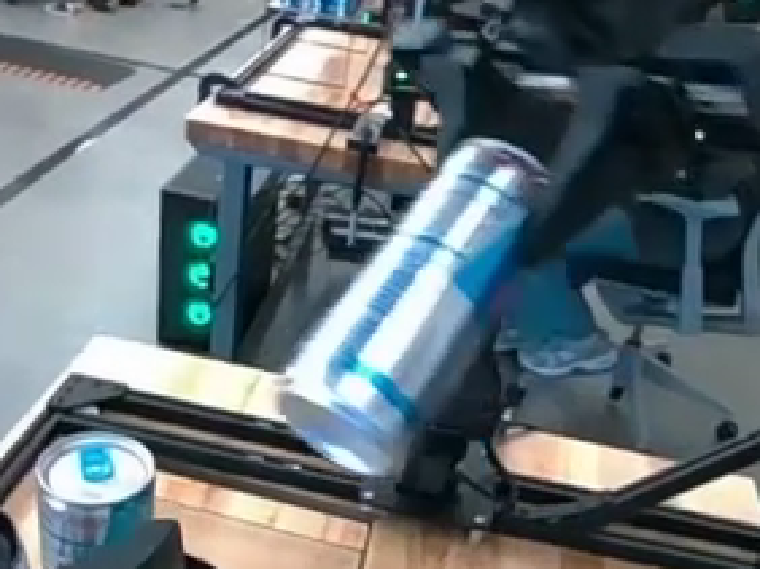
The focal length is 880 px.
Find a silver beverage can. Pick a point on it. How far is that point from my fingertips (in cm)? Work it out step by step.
Where the fingertips would meet: at (480, 565), depth ≈ 11.0 cm
Silver beverage can: at (373, 376), depth ≈ 31.5 cm
Forward = object depth − fingertip depth = 31.5 − 11.0 = 20.5 cm
Right of the fingertips ≈ -1.9 cm
Down from the fingertips ≈ -3.2 cm
Straight-line distance = √(forward² + right² + down²) = √(20.5² + (-1.9)² + (-3.2)²) = 20.8 cm
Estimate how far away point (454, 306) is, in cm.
33.5
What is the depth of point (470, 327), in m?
0.344
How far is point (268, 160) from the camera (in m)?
1.764
